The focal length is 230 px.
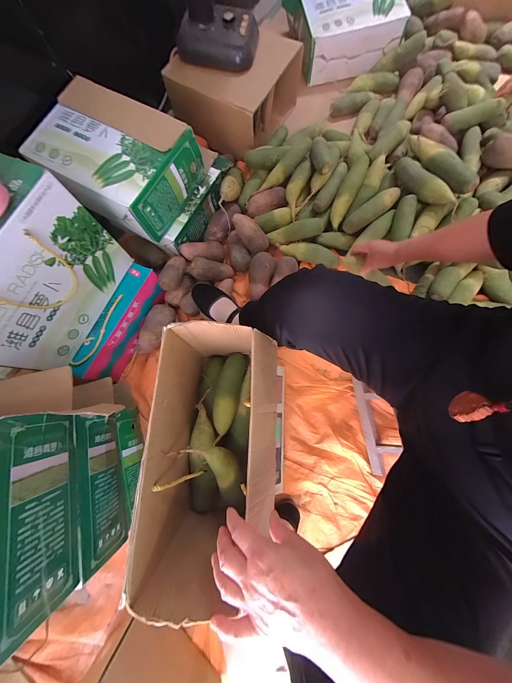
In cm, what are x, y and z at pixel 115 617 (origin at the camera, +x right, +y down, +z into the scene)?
(-34.6, 67.9, 56.4)

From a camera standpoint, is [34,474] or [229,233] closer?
[34,474]

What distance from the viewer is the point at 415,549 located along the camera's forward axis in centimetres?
32.3

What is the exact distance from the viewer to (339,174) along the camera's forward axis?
73.9 centimetres

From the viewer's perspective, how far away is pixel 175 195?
630mm

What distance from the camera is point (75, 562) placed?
0.361m

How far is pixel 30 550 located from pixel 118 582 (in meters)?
0.468

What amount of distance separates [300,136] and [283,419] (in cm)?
99.9

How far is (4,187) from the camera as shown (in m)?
0.376

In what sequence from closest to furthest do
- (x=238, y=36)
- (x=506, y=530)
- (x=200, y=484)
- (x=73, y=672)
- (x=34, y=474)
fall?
(x=506, y=530), (x=34, y=474), (x=200, y=484), (x=73, y=672), (x=238, y=36)

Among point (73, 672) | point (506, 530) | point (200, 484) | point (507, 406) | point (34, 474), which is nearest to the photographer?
point (507, 406)

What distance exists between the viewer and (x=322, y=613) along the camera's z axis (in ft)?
0.613

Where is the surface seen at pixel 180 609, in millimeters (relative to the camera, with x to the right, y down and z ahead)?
(-92, 327, 280)

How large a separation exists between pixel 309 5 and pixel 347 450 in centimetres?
166.6

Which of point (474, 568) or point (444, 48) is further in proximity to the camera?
point (444, 48)

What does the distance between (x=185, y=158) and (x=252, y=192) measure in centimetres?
27.3

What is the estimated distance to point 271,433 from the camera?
0.367m

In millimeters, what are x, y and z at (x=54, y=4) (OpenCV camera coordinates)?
(-560, -935, 637)

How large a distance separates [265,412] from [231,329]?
139 millimetres

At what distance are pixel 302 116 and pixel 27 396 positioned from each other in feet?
4.144

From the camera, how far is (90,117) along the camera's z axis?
0.583m

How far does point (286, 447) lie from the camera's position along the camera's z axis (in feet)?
2.112

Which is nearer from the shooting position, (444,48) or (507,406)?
(507,406)
